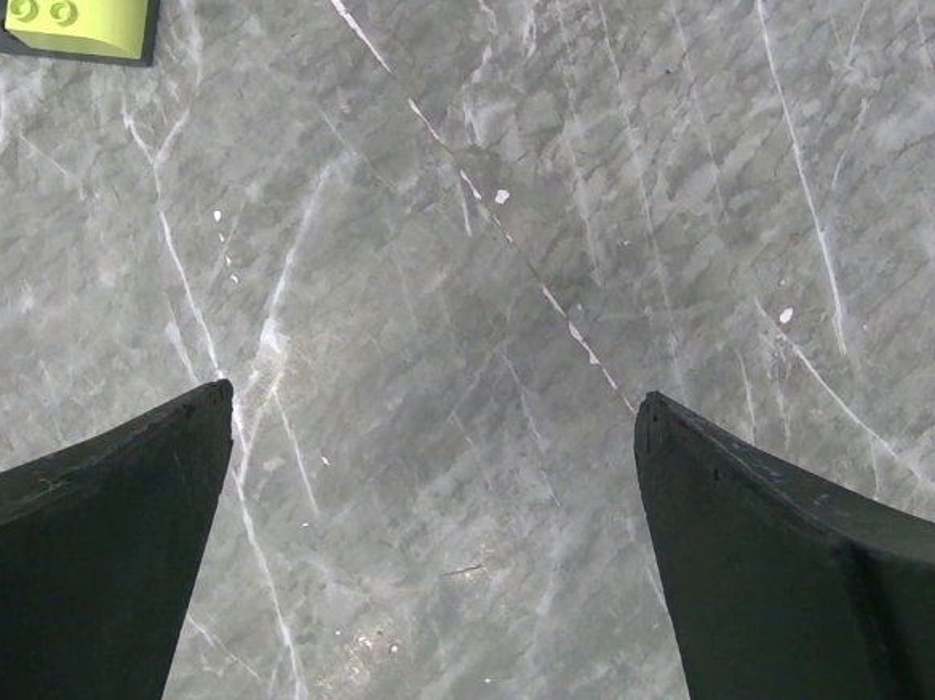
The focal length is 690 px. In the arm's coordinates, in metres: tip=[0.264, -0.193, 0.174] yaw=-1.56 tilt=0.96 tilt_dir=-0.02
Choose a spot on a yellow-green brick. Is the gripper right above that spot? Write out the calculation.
Yellow-green brick: pixel (74, 0)
Going straight down, the gripper lands at: (428, 387)
Offset right in the image: about -0.147 m
Offset up in the image: about 0.157 m
Image right, in the arm's axes = (cos(yaw), sin(yaw)) = (cos(-1.56), sin(-1.56)) = (0.011, -1.000)
Image up, in the arm's axes = (-sin(yaw), cos(yaw)) = (1.000, 0.011)
Move = offset right * image right + offset up * image up = -0.147 * (0.011, -1.000) + 0.157 * (1.000, 0.011) = (0.155, 0.149) m
New position = tip + move = (0.264, -0.193) + (0.155, 0.149) = (0.419, -0.044) m
Length of the move = sqrt(0.155^2 + 0.149^2) = 0.215 m
Lined up (within 0.02 m)? 0.215 >= 0.02, so no
